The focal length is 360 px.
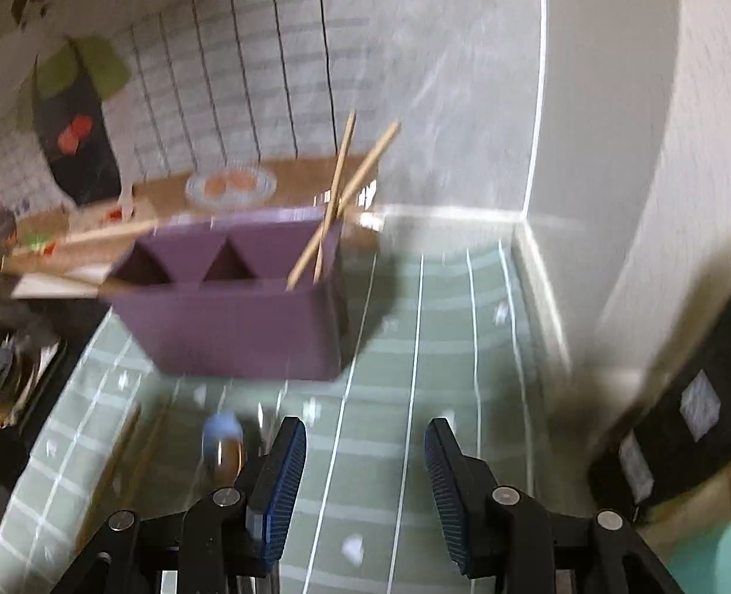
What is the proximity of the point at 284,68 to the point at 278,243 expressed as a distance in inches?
6.65

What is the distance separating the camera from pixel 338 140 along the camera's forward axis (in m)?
0.326

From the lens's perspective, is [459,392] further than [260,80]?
No

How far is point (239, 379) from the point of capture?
284mm

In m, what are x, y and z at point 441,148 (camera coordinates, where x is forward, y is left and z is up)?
(0.316, -0.070, 0.140)

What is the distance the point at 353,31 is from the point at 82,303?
1.535 ft

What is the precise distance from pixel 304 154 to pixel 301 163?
1.1cm

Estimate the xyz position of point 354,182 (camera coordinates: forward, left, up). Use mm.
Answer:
(251, 8, 82)

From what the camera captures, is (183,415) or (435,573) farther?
(183,415)

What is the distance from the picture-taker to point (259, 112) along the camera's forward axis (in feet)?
1.027

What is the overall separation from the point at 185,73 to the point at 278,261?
0.756ft

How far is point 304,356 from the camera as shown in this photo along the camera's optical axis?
25.4cm

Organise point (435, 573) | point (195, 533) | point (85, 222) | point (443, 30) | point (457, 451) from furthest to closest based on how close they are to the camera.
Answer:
point (85, 222) → point (443, 30) → point (435, 573) → point (457, 451) → point (195, 533)

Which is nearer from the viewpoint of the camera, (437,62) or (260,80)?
(437,62)

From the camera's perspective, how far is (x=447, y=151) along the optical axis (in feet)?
1.043

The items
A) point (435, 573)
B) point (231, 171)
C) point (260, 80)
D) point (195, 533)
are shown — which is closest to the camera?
point (195, 533)

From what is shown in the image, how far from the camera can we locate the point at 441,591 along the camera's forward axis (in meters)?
0.157

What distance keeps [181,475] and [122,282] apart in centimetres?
16.2

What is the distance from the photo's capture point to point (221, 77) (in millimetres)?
288

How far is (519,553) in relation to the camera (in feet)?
0.172

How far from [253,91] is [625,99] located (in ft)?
1.001

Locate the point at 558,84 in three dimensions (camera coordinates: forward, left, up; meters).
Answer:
(0.219, -0.148, 0.169)

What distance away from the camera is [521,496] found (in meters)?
0.072
